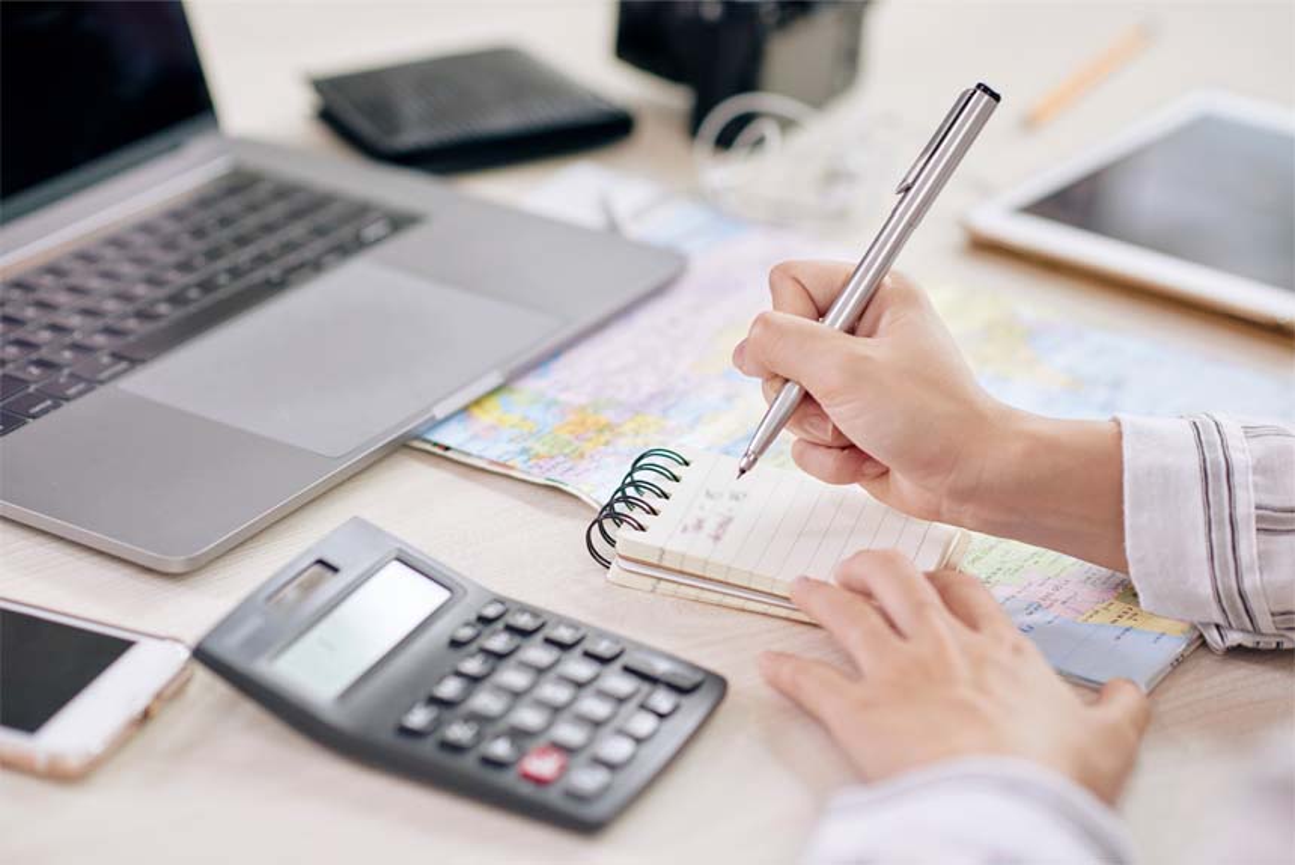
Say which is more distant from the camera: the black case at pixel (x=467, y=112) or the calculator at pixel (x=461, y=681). the black case
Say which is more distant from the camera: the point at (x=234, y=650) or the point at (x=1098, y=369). the point at (x=1098, y=369)
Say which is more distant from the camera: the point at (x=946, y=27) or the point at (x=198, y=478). the point at (x=946, y=27)
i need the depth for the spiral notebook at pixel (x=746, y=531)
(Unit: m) 0.590 m
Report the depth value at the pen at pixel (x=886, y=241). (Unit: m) 0.607 m
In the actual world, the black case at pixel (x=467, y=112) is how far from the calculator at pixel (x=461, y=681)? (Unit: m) 0.383 m
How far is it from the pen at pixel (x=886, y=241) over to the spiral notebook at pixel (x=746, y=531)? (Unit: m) 0.097 m
